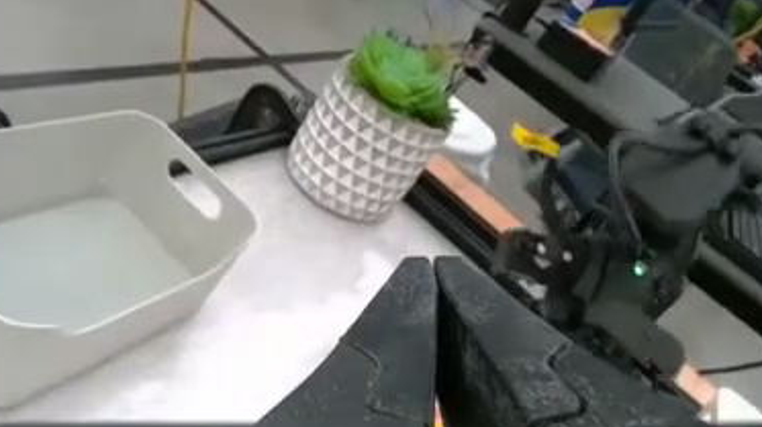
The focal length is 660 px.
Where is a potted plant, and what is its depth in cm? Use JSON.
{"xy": [374, 129], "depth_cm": 62.0}
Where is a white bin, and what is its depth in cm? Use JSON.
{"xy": [52, 252], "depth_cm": 45.0}
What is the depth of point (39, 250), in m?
0.45
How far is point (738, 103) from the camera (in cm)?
49.7
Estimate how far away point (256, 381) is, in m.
0.46
